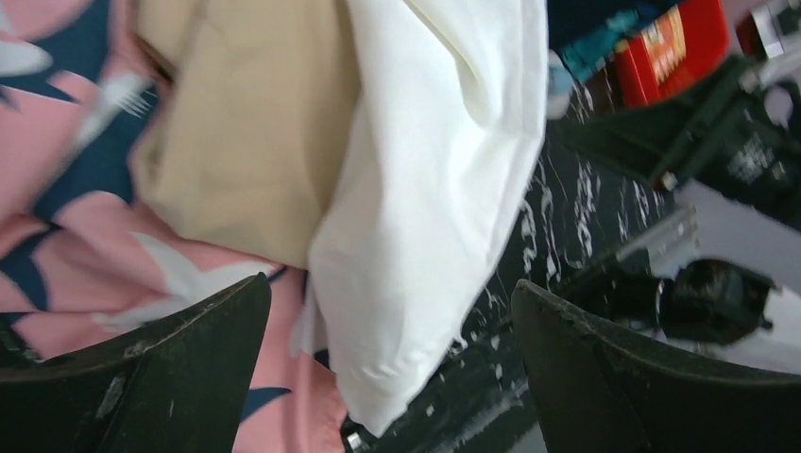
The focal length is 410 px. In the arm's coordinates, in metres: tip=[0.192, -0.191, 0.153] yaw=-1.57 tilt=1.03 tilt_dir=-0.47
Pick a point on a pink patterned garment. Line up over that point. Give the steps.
Pink patterned garment: pixel (101, 273)
Going straight down, the gripper lands at: (271, 258)
Offset right in the image ≈ -0.082 m
Offset up in the image ≈ -0.005 m
Image right, in the arm's axes = (cos(yaw), sin(yaw)) = (cos(-1.57), sin(-1.57)) = (0.001, -1.000)
Image up, in the arm's axes = (-sin(yaw), cos(yaw)) = (1.000, 0.001)
Move = offset right · image right + offset up · image up = -0.082 · (0.001, -1.000) + (-0.005) · (1.000, 0.001) = (-0.005, 0.082) m
New position = tip + move = (0.192, -0.191) + (-0.005, 0.082) = (0.187, -0.109) m
Distance to move = √((-0.005)² + 0.082²) = 0.082 m
Lined up before the move (within 0.02 m)? 0.082 ≥ 0.02, so no
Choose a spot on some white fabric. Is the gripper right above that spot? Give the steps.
White fabric: pixel (449, 131)
Going straight down, the gripper lands at: (271, 258)
Offset right in the image ≈ 0.083 m
Offset up in the image ≈ 0.075 m
Image right, in the arm's axes = (cos(yaw), sin(yaw)) = (cos(-1.57), sin(-1.57)) = (0.001, -1.000)
Image up, in the arm's axes = (-sin(yaw), cos(yaw)) = (1.000, 0.001)
Move = offset right · image right + offset up · image up = 0.083 · (0.001, -1.000) + 0.075 · (1.000, 0.001) = (0.075, -0.083) m
New position = tip + move = (0.192, -0.191) + (0.075, -0.083) = (0.267, -0.274) m
Distance to move = √(0.075² + (-0.083)²) = 0.112 m
Lined up (within 0.02 m)? 0.112 ≥ 0.02, so no
